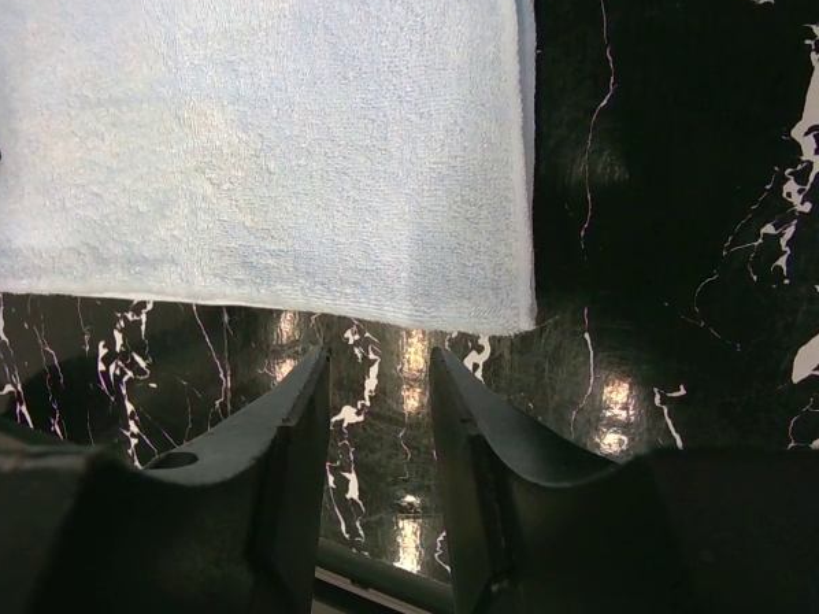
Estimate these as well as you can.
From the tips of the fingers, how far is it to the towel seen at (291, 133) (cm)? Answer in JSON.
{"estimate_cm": 11.7}
